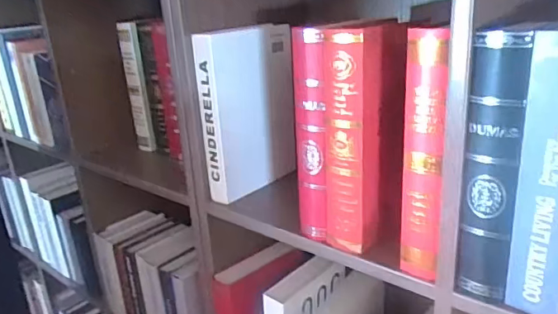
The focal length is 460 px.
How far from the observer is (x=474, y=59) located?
0.417 m

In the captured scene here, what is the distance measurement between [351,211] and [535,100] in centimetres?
23.8

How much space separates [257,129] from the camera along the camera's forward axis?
0.747 m

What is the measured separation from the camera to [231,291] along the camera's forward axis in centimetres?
74.1

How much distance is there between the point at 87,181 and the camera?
3.311 feet

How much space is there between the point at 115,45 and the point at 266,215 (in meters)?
0.524

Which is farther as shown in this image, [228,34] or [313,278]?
[313,278]

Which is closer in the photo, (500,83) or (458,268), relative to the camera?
(500,83)

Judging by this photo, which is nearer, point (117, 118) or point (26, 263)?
point (117, 118)

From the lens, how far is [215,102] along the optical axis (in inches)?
26.45

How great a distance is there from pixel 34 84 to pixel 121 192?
0.295m

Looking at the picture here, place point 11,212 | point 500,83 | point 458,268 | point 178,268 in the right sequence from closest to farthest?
point 500,83, point 458,268, point 178,268, point 11,212

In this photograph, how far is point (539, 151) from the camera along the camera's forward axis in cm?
40.6

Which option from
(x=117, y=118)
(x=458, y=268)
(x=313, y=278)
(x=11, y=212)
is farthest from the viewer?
(x=11, y=212)

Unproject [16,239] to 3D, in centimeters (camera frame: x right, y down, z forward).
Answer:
(-73.7, 23.0, 129.9)

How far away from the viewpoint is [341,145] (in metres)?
0.536

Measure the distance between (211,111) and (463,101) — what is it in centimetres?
37.0

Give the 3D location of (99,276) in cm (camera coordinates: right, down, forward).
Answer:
(-40.5, 26.9, 104.4)

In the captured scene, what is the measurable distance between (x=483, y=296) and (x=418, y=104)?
0.683 feet

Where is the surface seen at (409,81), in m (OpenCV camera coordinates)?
(0.132, -0.076, 0.468)

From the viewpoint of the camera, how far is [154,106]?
927 millimetres

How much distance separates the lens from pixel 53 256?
3.991 feet

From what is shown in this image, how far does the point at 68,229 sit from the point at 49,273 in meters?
0.196
